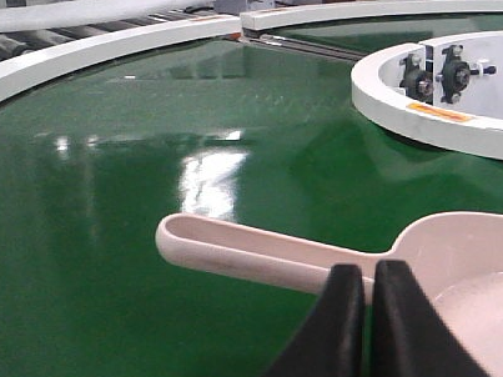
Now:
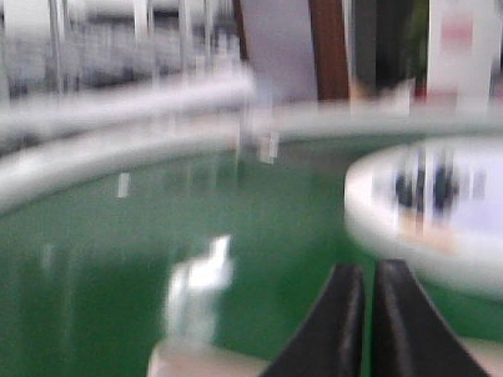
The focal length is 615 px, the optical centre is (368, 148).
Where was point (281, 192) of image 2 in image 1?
[288, 82]
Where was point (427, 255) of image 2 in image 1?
[438, 131]
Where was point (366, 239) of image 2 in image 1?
[375, 120]
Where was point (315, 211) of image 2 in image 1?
[323, 98]
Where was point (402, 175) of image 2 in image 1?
[411, 62]
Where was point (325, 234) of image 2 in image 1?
[334, 118]
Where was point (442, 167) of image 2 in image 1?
[451, 56]
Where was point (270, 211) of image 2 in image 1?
[277, 99]
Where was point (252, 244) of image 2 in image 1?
[261, 128]
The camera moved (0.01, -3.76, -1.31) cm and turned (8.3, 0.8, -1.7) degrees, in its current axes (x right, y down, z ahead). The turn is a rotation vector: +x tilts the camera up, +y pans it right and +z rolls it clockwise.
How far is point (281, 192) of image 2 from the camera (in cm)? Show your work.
Match in image 1: (288, 82)
Lens distortion: small
With the camera's turn undone = (288, 82) rotated by (-8.3, -0.8, 1.7) degrees = (280, 169)
Parallax in y = 169 - 192 = -23 px
Pixels from centre = 169 - 148 = 21 px
Depth = (focal length · move down - pixels from centre · move ahead) / parallax = (615 · (-3.76) - 21 · (-1.31)) / (-23) = (-2312.4 - (-27.51)) / (-23) = -2284.89 / (-23) = 99.3 cm
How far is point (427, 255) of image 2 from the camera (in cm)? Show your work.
Match in image 1: (438, 131)
Lens distortion: small
With the camera's turn undone = (438, 131) rotated by (-8.3, -0.8, 1.7) degrees = (429, 222)
Parallax in y = 222 - 255 = -33 px
Pixels from centre = 222 - 148 = 74 px
Depth = (focal length · move down - pixels from centre · move ahead) / parallax = (615 · (-3.76) - 74 · (-1.31)) / (-33) = (-2312.4 - (-96.94)) / (-33) = -2215.46 / (-33) = 67.1 cm
